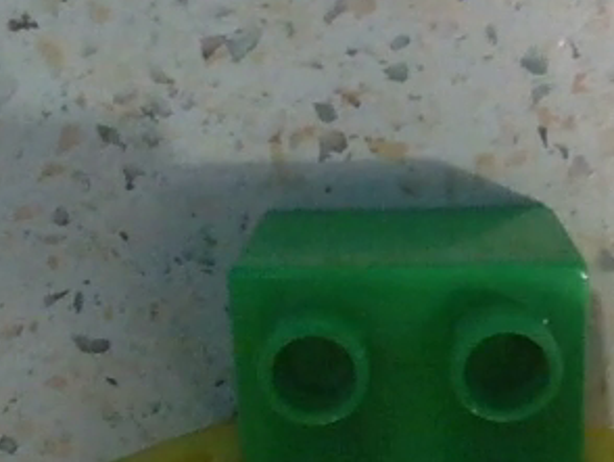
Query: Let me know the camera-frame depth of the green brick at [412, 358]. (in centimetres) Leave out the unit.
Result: 7.2
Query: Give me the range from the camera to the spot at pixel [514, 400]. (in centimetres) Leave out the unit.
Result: 7.0
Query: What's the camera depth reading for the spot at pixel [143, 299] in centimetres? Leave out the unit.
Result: 9.4
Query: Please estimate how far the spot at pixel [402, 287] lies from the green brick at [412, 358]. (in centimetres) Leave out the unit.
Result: 0.7
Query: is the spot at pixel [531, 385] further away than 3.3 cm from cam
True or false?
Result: True.
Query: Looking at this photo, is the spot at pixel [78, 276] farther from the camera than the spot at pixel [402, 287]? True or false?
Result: True.
